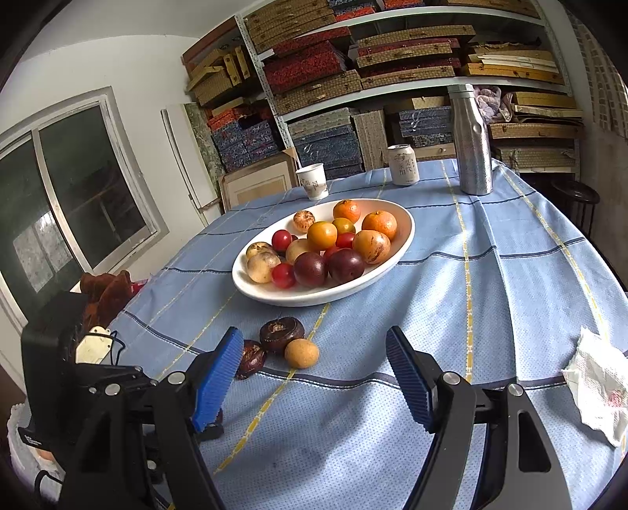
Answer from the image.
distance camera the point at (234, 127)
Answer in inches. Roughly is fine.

around 58 inches

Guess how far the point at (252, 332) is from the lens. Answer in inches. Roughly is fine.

around 10 inches

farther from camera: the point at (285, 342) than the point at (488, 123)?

no

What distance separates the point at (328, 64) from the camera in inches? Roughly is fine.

around 36 inches

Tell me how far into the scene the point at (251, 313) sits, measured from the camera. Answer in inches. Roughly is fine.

around 12 inches

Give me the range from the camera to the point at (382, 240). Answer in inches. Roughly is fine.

around 10 inches

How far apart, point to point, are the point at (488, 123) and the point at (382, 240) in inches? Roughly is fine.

around 47 inches

